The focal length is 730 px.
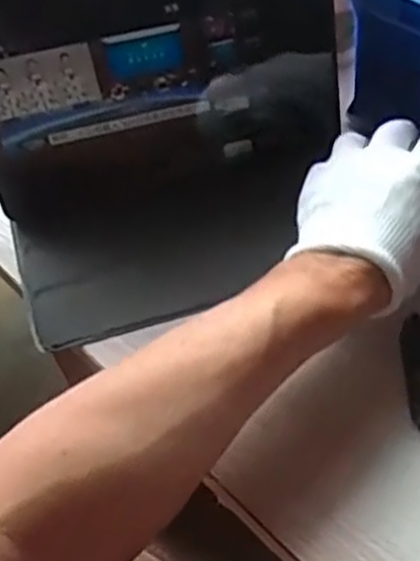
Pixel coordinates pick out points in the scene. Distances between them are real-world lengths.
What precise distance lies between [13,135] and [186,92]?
0.122 metres

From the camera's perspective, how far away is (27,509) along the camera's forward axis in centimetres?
30.1

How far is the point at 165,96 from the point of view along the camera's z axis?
52.9cm

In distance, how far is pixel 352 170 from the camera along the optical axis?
47.1cm

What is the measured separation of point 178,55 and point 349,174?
0.146m

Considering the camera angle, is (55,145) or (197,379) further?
(55,145)

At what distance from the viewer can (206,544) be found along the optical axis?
1136 millimetres

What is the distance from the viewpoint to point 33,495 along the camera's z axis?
0.998 feet

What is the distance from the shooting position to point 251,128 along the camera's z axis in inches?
21.84

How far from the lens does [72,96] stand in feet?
1.691

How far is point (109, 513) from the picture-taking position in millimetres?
324

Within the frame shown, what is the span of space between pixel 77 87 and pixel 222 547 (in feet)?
2.728

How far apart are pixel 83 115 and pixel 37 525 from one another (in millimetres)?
307

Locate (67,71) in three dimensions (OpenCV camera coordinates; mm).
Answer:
(-92, -135, 506)

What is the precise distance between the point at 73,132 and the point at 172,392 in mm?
246

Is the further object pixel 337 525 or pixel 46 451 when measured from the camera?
pixel 337 525

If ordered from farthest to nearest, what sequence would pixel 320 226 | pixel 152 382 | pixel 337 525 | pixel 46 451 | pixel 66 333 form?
pixel 66 333
pixel 320 226
pixel 337 525
pixel 152 382
pixel 46 451

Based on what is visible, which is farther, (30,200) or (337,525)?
(30,200)

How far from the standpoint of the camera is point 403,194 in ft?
1.419

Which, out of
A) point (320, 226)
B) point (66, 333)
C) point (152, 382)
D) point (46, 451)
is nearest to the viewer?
point (46, 451)

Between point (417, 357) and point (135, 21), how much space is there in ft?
0.920

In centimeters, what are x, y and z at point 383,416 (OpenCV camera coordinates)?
(10.3, 8.1, 42.7)

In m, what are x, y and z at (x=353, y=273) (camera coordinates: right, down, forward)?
(0.081, -0.004, 0.414)
